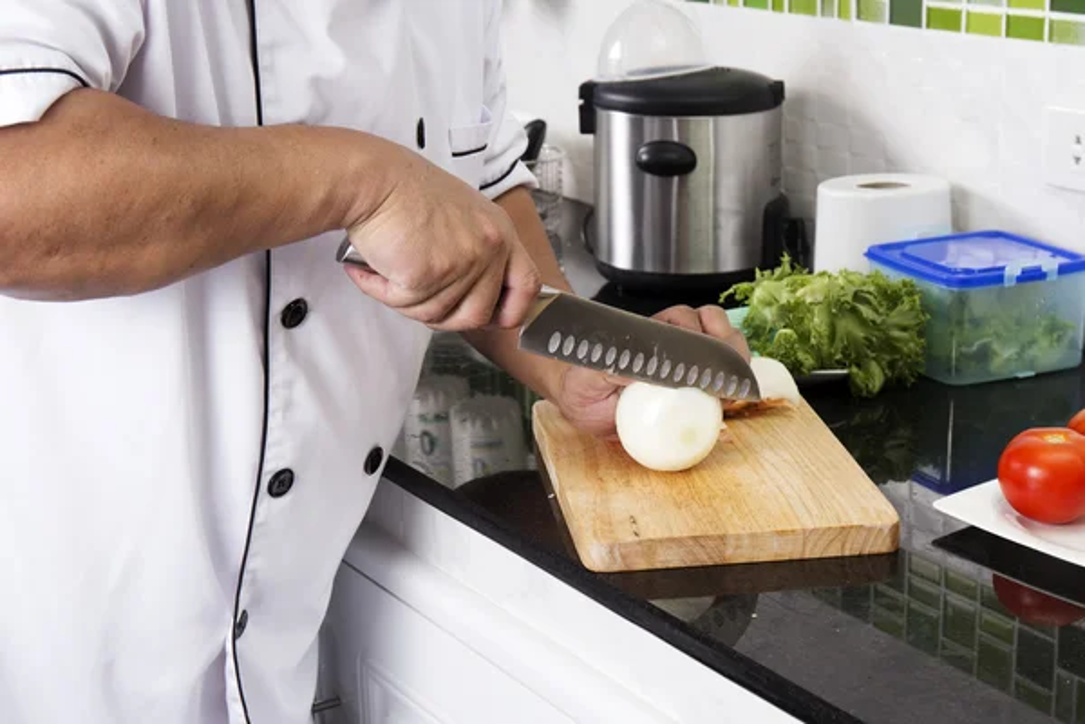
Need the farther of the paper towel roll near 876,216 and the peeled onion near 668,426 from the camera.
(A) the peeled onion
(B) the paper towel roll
B

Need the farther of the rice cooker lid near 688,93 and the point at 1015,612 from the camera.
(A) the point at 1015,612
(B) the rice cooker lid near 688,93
B

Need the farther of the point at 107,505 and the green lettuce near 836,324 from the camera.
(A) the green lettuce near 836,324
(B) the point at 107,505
A

